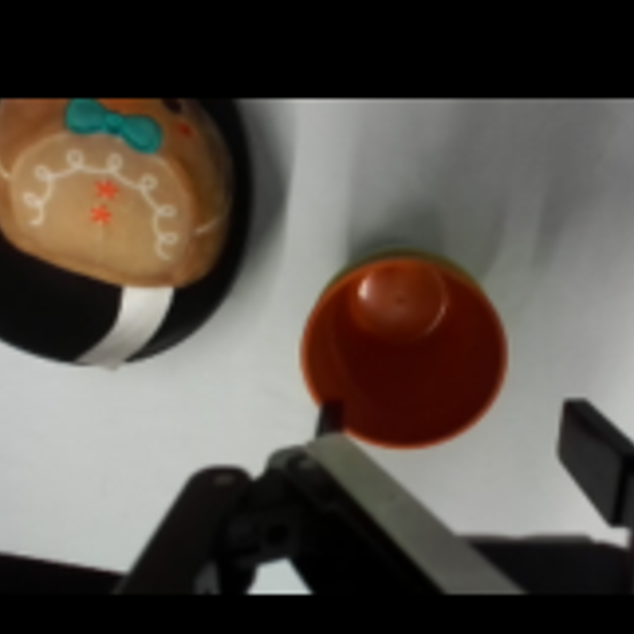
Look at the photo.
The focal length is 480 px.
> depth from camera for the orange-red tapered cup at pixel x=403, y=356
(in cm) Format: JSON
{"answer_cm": 26.6}
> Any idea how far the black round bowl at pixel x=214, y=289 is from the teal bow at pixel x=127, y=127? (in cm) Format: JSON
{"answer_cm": 7.3}
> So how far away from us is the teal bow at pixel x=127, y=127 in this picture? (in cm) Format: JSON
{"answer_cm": 20.1}
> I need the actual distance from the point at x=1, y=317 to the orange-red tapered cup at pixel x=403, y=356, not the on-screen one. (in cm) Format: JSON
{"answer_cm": 20.6}
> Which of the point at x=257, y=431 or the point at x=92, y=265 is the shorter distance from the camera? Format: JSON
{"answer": "point at x=92, y=265"}
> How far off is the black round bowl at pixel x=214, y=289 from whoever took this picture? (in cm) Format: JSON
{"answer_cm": 23.1}
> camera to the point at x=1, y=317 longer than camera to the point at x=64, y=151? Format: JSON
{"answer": true}
